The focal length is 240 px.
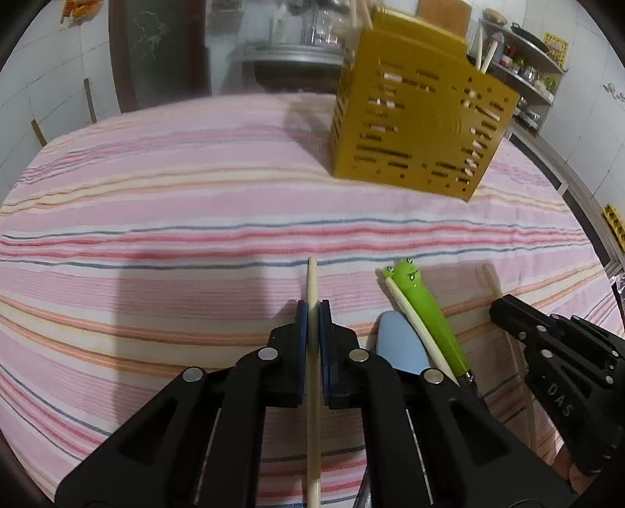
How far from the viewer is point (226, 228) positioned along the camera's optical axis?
0.153 metres

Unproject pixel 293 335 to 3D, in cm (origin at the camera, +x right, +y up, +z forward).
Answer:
(-0.7, -3.2, 8.5)

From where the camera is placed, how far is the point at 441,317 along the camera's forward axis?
122mm

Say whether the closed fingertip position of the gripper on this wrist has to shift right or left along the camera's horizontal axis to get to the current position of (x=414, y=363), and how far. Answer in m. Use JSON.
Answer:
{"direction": "right", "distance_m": 0.052}

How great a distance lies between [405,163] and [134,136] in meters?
0.311

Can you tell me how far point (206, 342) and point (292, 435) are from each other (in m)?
0.063

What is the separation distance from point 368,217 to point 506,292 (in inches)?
5.27

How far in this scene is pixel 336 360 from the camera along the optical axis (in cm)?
7.2

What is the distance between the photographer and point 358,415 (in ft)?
0.314

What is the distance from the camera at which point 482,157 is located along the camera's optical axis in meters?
0.175

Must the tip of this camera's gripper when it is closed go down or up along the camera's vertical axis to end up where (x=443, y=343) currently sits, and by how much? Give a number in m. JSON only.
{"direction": "down", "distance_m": 0.018}

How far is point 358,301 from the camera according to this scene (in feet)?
0.437

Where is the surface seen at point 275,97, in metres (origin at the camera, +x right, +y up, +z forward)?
(-0.052, 0.218, 0.297)

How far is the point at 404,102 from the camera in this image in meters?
0.146

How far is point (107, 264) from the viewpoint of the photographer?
12.1 centimetres

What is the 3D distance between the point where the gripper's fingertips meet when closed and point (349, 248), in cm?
4.9

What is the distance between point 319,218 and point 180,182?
0.392 ft

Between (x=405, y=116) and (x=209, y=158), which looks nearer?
(x=405, y=116)

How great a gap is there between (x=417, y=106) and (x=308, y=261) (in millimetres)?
142

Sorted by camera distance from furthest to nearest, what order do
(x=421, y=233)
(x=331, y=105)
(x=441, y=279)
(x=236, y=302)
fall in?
(x=331, y=105)
(x=421, y=233)
(x=441, y=279)
(x=236, y=302)

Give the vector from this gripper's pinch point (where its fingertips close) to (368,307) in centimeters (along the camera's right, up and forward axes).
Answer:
(3.2, 0.2, 0.1)

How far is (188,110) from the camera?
262 millimetres

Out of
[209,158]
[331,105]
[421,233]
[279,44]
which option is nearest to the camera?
[421,233]

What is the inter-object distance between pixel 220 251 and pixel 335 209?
8.6cm

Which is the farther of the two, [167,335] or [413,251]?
[413,251]

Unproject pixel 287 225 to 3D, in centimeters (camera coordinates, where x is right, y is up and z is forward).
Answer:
(-1.6, 1.6, 15.9)

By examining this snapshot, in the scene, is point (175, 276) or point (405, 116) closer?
point (175, 276)
